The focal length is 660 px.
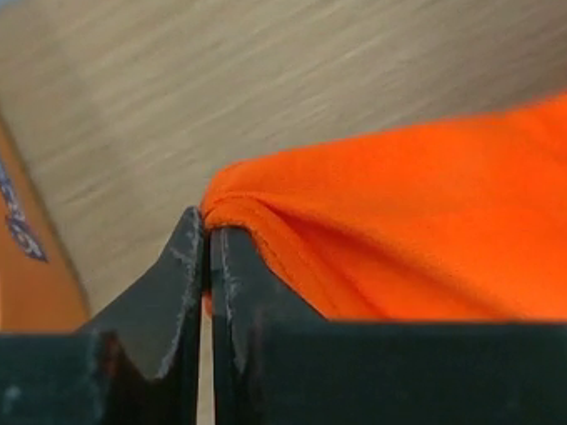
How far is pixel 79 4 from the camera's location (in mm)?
578

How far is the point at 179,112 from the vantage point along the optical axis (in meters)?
0.539

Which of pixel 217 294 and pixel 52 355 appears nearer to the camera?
pixel 52 355

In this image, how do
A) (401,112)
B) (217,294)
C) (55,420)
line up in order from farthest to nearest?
1. (401,112)
2. (217,294)
3. (55,420)

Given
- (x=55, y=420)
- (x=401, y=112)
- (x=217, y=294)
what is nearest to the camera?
(x=55, y=420)

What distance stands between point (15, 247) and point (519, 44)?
1.286ft

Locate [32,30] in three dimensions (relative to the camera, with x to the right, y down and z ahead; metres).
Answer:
(-0.234, -0.169, 0.581)

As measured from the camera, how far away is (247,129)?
525mm

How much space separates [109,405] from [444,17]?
0.526 m

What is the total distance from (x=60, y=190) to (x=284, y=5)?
24.6 centimetres

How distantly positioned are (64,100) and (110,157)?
74 millimetres

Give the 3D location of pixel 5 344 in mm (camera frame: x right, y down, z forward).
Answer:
(-14, 7, 33)

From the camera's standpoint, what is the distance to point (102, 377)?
0.111 ft

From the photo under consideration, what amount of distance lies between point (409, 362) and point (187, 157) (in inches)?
19.85

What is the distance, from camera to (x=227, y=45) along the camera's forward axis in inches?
21.37

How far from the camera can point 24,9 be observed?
1.928ft

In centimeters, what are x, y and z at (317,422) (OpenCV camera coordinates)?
(0.2, 1.0, 3.3)

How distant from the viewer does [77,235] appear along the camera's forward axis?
1.747 feet

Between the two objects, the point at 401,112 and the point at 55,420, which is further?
the point at 401,112

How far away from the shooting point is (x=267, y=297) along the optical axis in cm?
9.4

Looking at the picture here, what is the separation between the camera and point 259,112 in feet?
1.728

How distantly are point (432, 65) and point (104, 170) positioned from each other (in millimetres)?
279

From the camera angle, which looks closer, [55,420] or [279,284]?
[55,420]
